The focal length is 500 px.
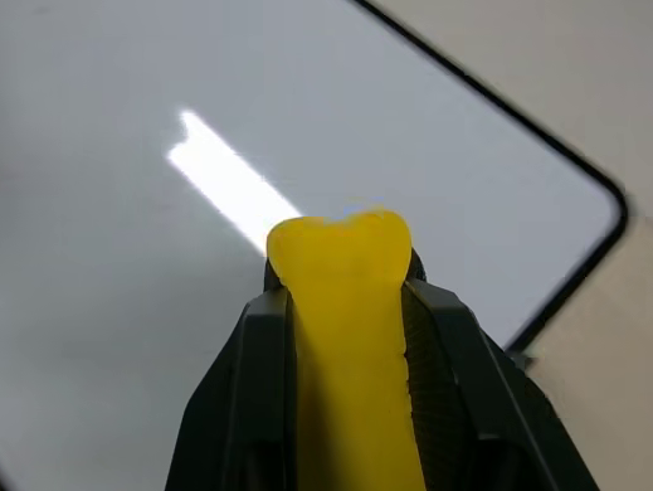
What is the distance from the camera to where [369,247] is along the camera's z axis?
4.01 inches

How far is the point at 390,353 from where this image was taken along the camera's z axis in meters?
0.093

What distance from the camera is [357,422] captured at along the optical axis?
0.087m

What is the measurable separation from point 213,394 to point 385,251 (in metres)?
0.048

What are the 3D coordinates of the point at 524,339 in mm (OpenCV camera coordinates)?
(56, 27, 144)

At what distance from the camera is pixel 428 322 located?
80 millimetres

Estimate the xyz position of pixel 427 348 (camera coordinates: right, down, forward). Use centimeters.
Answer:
(1.6, 1.6, 8.0)

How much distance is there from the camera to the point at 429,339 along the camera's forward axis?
0.079 meters

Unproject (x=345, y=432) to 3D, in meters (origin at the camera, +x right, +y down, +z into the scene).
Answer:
(0.003, 0.033, 0.086)

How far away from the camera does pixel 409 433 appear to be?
8.8 cm

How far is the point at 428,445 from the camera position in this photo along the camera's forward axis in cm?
7.9

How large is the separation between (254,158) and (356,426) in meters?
0.109

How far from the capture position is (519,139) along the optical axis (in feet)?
0.555

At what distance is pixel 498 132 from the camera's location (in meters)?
0.170

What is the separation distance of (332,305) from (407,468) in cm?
3.2

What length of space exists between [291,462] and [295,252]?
0.045 metres

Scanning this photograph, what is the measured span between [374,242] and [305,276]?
0.053 feet
